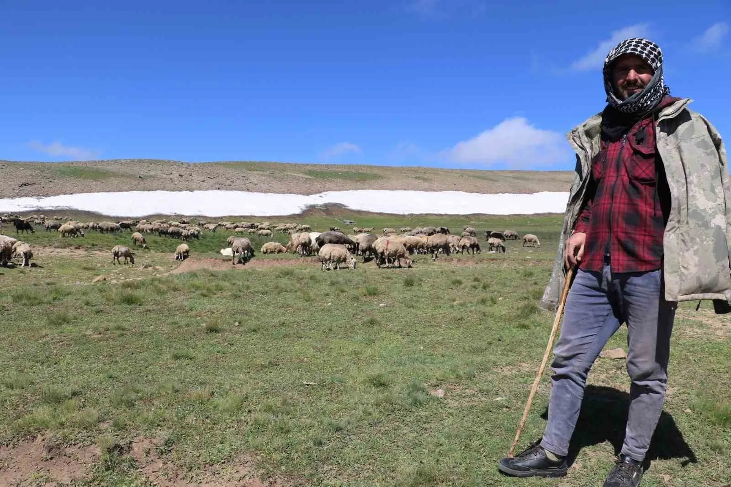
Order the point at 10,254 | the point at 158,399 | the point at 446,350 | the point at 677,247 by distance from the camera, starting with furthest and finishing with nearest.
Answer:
the point at 10,254 → the point at 446,350 → the point at 158,399 → the point at 677,247

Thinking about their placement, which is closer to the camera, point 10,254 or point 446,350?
point 446,350

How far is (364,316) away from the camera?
34.2 feet

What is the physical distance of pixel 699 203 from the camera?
3283 millimetres

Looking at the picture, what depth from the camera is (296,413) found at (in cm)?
532

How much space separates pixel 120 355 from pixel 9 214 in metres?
58.0

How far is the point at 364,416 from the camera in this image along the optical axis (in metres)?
5.16

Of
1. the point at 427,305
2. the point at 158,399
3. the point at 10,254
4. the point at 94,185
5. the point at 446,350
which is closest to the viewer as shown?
the point at 158,399

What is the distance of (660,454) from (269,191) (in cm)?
7481

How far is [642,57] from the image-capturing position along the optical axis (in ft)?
11.1

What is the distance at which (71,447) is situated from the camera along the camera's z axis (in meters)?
4.79

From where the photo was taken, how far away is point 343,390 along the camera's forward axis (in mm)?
5992

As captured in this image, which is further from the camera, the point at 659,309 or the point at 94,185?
the point at 94,185

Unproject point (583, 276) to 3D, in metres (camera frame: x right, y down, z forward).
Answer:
(1.73, 0.26, 3.74)

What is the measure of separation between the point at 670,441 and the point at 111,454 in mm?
5282

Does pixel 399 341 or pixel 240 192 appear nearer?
pixel 399 341

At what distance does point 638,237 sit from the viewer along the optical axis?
342 cm

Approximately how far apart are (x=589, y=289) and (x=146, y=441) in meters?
4.52

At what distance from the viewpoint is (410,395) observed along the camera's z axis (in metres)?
5.62

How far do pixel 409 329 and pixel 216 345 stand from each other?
11.9ft

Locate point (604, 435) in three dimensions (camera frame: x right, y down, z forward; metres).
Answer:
(2.28, 1.83, 4.48)

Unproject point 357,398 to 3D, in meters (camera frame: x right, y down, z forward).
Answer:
(-0.10, 1.87, 5.67)

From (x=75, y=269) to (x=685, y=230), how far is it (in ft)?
81.2
